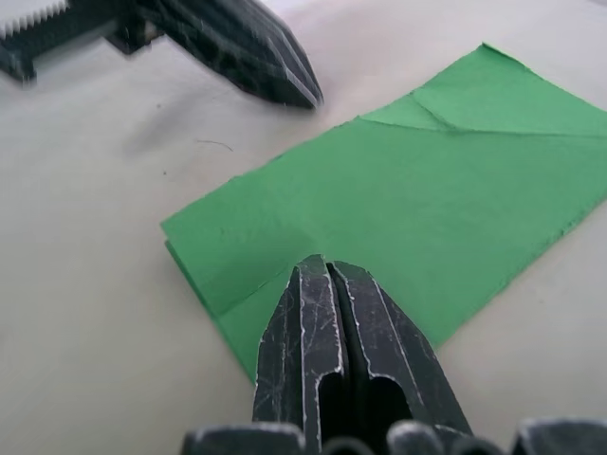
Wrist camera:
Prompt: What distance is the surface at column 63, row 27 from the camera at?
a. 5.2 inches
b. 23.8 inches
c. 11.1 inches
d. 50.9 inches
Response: a.

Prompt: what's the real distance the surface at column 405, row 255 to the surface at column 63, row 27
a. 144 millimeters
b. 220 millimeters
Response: a.

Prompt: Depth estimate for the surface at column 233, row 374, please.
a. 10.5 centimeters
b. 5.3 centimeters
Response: a.

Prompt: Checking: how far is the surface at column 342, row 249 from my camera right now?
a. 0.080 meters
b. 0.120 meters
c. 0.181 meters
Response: b.

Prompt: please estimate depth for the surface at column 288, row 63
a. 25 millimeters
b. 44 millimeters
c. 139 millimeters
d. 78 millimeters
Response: c.

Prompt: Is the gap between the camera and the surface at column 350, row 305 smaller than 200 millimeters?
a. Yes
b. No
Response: a.

